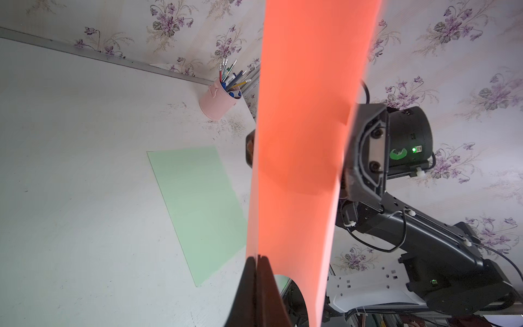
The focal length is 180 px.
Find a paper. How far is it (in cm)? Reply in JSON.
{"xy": [209, 223], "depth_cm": 46.4}
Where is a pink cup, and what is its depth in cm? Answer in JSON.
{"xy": [216, 101], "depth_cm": 58.3}
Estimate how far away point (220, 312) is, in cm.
39.4
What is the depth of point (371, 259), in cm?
72.2
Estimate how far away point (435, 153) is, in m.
0.579
